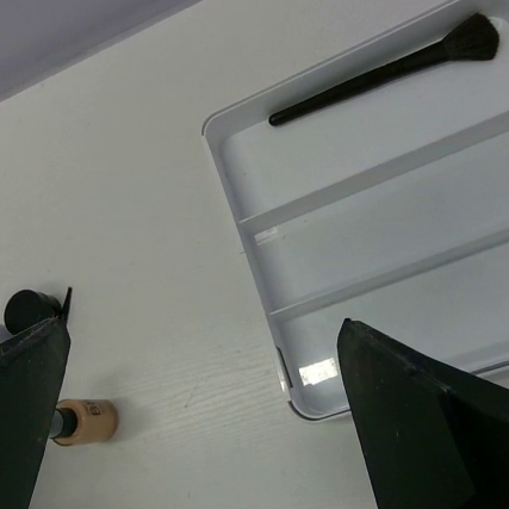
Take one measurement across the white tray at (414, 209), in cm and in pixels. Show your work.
True size ≈ 26.8 cm
Edge pixels: (380, 36), (485, 370)
Size in the image = sqrt((485 - 380)^2 + (370 - 36)^2) = 350 px
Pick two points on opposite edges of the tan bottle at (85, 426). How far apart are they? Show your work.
True size ≈ 3.3 cm
Edge pixels: (85, 399), (85, 442)
Size in the image = 442 - 399 = 43 px
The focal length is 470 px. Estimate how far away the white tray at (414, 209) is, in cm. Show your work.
Depth = focal length * true size / size in the image = 470 * 26.8 / 350 = 36.0 cm
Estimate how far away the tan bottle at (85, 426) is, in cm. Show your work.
Depth = focal length * true size / size in the image = 470 * 3.3 / 43 = 36.1 cm
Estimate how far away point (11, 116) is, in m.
0.56
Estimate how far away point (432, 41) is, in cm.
38.6
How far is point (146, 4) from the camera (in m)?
0.53
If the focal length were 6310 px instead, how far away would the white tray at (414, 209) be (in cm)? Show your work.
Depth = focal length * true size / size in the image = 6310 * 26.8 / 350 = 483.2 cm
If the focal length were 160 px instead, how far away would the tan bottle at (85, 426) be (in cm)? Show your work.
Depth = focal length * true size / size in the image = 160 * 3.3 / 43 = 12.3 cm
